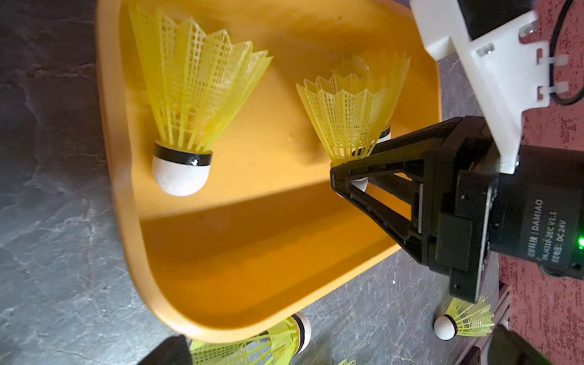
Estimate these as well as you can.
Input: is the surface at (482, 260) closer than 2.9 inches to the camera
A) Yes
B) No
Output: B
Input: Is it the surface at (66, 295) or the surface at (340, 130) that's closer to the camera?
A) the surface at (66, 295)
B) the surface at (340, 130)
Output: A
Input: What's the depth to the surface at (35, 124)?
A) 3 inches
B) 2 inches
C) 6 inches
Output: C
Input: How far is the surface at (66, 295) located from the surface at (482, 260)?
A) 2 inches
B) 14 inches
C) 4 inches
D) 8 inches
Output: D
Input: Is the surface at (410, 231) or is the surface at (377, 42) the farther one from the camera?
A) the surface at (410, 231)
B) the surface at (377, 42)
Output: B
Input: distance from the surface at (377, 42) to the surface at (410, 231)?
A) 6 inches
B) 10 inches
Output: A
